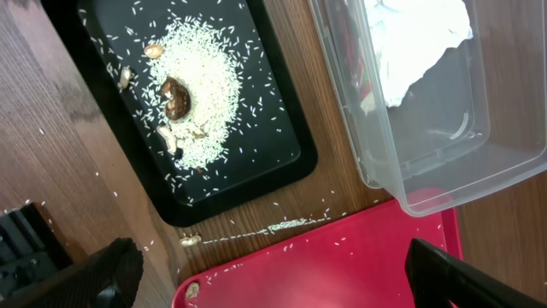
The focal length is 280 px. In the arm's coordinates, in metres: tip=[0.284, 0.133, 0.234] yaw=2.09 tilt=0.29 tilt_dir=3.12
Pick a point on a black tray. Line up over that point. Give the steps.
Black tray: pixel (256, 146)
Spot straight below the gripper: (242, 139)
Gap right in the picture ≈ 0.017 m
Gap up in the picture ≈ -0.009 m
Picture right, in the arm's axes = (cos(yaw), sin(yaw)) = (cos(2.09), sin(2.09)) = (-0.496, 0.868)
Picture up, in the arm's axes = (-sin(yaw), cos(yaw)) = (-0.868, -0.496)
Move = gap right * picture right + gap up * picture up = 0.017 * (-0.496, 0.868) + (-0.009) * (-0.868, -0.496) = (-0.001, 0.019) m
New position = tip + move = (0.284, 0.133) + (-0.001, 0.019) = (0.283, 0.152) m
Length of the move = sqrt((-0.001)^2 + 0.019^2) = 0.019 m
Lined up to begin with (within 0.02 m)? 0.019 < 0.02, so yes
